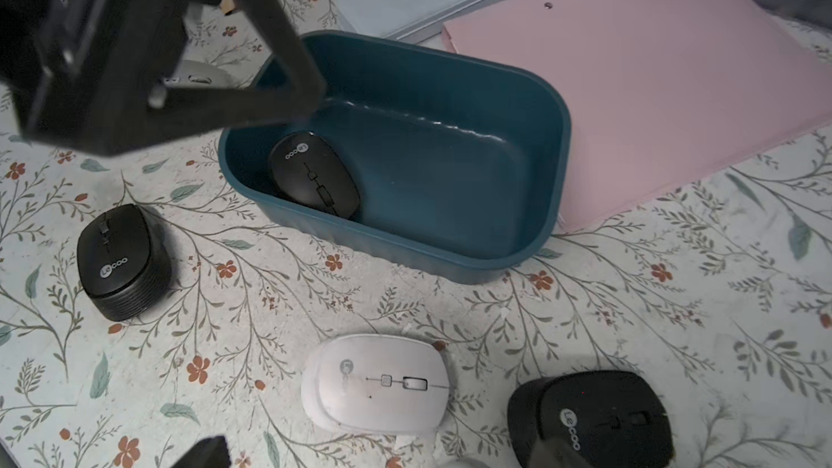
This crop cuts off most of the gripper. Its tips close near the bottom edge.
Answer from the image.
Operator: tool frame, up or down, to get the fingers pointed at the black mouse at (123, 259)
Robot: down
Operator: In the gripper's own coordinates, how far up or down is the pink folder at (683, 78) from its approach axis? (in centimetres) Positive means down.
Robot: -5.7
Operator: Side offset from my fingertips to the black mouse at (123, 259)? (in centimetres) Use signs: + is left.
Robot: 19.7
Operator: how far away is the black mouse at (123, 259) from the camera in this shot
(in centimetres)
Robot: 28.5
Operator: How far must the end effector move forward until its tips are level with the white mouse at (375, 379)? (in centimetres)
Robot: 12.0
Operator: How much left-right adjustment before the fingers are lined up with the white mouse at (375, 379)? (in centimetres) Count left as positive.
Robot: 0.7
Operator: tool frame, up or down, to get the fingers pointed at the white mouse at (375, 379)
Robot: down
